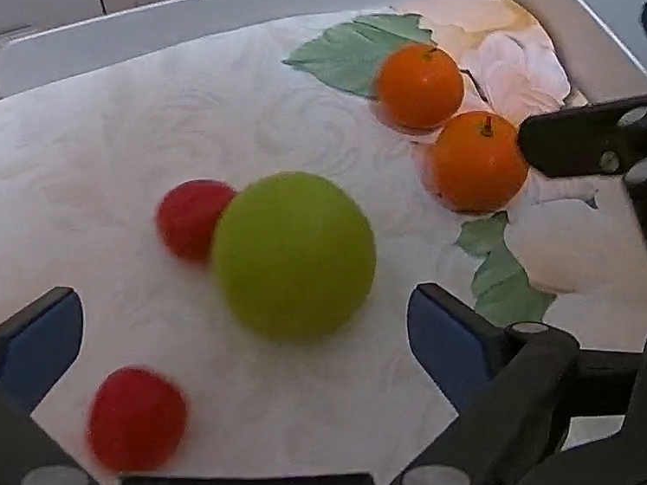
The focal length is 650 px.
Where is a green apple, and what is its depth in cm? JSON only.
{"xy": [293, 266], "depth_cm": 18.8}
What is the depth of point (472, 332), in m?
0.111
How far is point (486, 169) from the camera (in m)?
0.229
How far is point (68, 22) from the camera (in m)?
1.285
